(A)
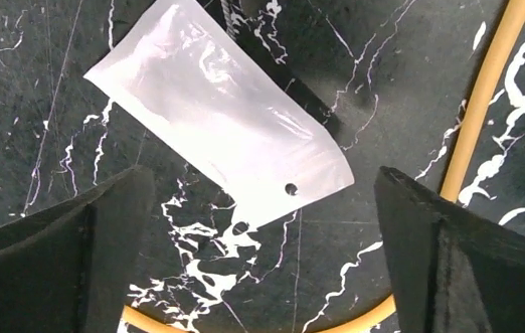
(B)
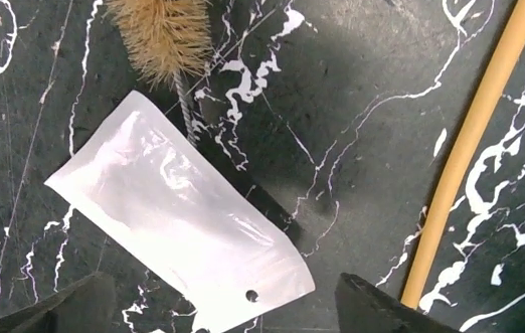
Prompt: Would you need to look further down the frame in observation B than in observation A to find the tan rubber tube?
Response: yes

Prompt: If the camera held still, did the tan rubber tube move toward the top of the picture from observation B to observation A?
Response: yes

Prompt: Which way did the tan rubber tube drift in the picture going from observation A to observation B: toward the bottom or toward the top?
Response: toward the bottom

